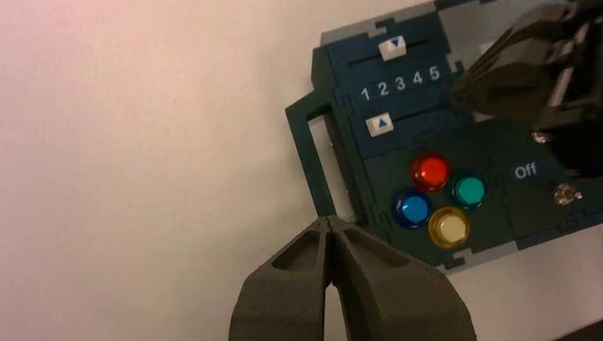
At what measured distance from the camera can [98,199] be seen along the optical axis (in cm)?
35.6

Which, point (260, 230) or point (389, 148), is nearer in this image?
point (389, 148)

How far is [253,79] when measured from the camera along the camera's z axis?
362 mm

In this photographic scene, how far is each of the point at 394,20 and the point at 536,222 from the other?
202 mm

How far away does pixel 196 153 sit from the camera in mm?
358

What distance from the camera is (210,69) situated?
14.28 inches

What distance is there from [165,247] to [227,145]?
0.124m

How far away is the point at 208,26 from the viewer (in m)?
0.365

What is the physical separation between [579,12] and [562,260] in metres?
0.285

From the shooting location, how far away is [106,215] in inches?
13.98

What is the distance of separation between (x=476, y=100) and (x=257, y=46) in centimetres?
23.2

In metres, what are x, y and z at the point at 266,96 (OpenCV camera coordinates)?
(-0.037, -0.079, 0.361)

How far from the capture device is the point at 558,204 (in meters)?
0.271

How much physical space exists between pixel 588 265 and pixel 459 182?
0.219 metres

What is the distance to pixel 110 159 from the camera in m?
0.358

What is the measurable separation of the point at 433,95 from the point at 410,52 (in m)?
0.040

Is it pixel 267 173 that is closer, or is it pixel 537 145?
pixel 537 145

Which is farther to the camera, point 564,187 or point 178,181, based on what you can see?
point 178,181

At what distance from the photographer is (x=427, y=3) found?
0.910ft

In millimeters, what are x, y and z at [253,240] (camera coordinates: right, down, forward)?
(-50, 73, 354)

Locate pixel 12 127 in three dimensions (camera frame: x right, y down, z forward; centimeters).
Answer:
(-30.8, -4.6, 36.1)
